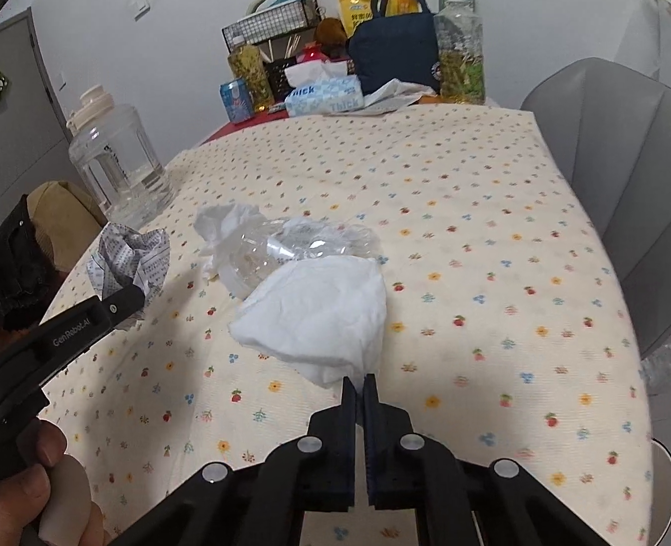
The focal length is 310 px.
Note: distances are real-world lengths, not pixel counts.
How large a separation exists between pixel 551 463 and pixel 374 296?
0.413 feet

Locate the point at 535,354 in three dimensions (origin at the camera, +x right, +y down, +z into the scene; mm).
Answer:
(115, 45, 144)

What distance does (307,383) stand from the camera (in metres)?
0.166

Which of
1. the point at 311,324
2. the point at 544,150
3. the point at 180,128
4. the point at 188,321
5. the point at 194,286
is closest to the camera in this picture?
the point at 311,324

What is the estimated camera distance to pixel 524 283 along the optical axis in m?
0.180

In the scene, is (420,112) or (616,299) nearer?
(616,299)

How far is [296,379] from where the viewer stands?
17.0cm

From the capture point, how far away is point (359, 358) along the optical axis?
4.71 inches

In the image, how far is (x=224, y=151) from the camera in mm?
513

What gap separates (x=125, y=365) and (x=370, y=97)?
0.591 m

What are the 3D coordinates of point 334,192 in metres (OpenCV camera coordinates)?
(-0.001, -0.082, 0.305)

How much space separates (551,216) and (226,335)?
0.942ft

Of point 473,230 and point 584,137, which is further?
point 584,137

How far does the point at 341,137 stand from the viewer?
41.8 cm

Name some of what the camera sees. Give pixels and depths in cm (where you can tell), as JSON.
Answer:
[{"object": "crushed clear plastic wrapper", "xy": [303, 243]}, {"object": "white tissue", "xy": [319, 311], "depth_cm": 13.9}, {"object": "table", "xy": [503, 201], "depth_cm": 24.7}]

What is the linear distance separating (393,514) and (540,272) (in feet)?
0.597

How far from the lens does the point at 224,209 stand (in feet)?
0.649

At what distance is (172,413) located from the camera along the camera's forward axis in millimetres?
168
